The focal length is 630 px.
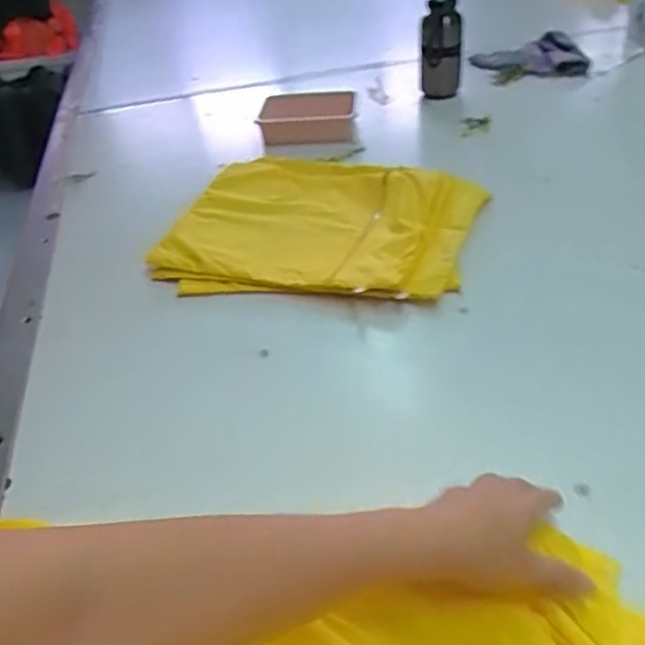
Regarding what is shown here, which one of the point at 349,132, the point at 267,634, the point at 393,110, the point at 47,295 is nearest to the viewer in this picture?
the point at 267,634

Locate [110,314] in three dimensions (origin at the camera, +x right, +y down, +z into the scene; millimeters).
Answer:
(-249, -9, 741)

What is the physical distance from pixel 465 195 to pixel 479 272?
15.4cm

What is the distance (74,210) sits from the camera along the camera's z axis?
1.07 meters

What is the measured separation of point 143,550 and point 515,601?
0.805 ft

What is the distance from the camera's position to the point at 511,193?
82.0cm

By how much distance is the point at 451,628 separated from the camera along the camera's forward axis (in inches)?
15.72

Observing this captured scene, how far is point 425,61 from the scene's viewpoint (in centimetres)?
113.8

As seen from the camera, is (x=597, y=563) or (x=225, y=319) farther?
(x=225, y=319)

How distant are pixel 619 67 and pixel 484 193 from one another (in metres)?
0.64

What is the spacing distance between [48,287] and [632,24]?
1.29m

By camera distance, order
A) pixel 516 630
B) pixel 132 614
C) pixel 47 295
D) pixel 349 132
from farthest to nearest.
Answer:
1. pixel 349 132
2. pixel 47 295
3. pixel 516 630
4. pixel 132 614

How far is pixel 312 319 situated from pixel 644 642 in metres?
0.40

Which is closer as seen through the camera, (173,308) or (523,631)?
(523,631)

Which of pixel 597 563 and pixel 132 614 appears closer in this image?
pixel 132 614

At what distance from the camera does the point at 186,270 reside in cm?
77.9

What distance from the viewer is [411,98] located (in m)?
1.25

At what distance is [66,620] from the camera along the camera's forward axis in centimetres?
26.7

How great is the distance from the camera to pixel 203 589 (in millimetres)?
301

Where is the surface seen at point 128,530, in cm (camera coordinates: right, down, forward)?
(-9.4, 10.1, 30.6)

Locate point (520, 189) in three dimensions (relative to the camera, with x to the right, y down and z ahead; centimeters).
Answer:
(25.9, -17.3, 82.3)

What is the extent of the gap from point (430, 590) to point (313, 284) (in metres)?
0.38

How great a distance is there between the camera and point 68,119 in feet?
4.31
